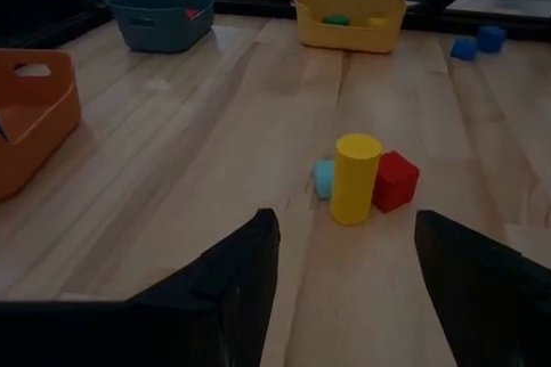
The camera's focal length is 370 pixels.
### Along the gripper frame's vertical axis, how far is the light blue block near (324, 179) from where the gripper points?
Move the gripper 5 cm down.

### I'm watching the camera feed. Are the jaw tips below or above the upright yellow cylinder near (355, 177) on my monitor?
In the image, the jaw tips are below the upright yellow cylinder near (355, 177).

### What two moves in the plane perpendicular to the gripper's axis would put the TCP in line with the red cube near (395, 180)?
It's 4 cm right and 4 cm down in the gripper's frame.

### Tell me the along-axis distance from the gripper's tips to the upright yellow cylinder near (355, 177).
Around 12 cm forward.

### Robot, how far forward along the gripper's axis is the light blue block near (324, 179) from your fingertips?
16 cm along the approach axis.

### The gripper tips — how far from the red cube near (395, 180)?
approx 15 cm

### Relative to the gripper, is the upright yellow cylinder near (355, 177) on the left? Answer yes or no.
no

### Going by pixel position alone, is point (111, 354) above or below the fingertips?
In the image, point (111, 354) is below the fingertips.

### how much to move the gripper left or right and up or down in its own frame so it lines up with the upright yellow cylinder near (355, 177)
Shift 1 cm right and 3 cm down.

